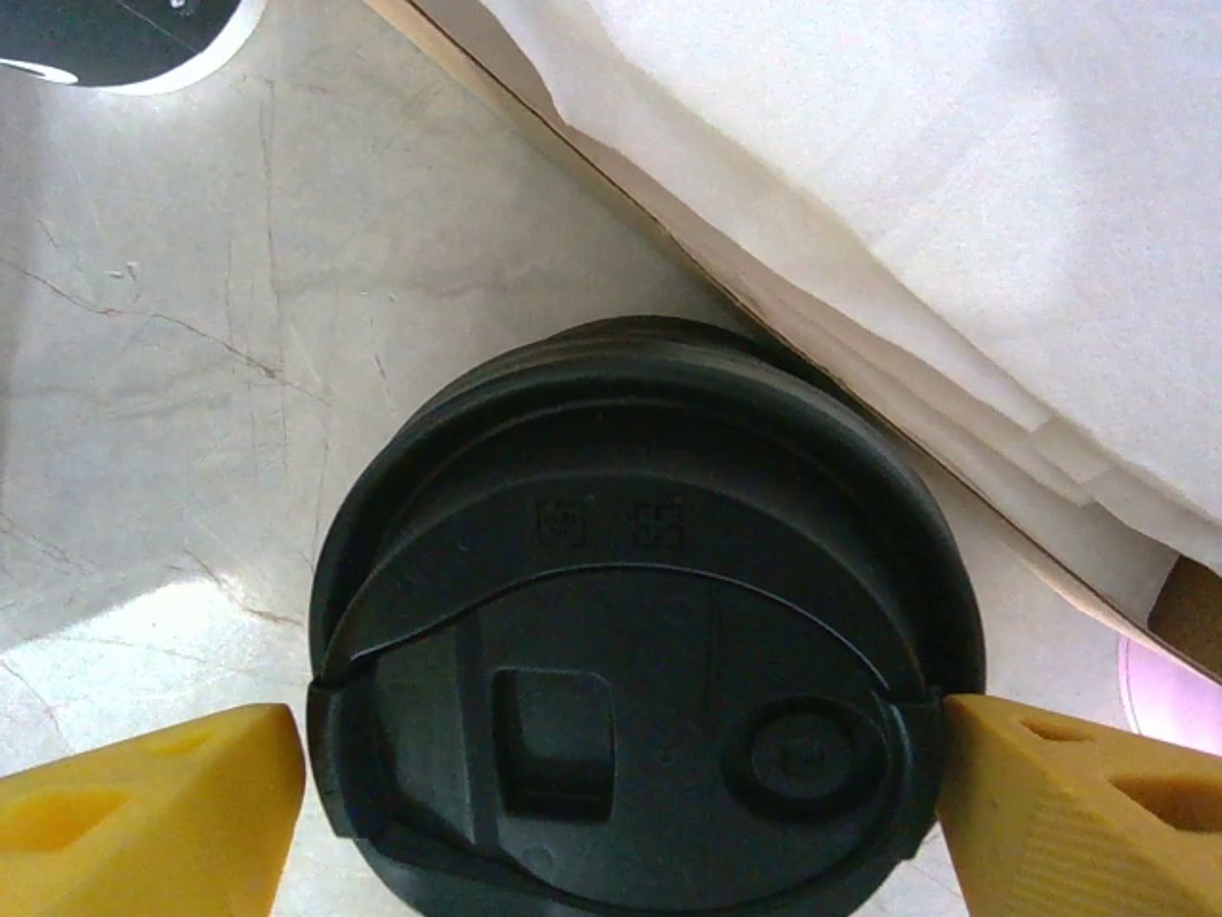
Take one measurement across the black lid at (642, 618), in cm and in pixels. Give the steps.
Physical span ≈ 8.5 cm
Edge pixels: (312, 618), (976, 618)
Span in pixels = 976 - 312 = 664 px
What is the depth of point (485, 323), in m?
0.16
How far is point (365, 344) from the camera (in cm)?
15.8
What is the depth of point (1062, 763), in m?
0.07
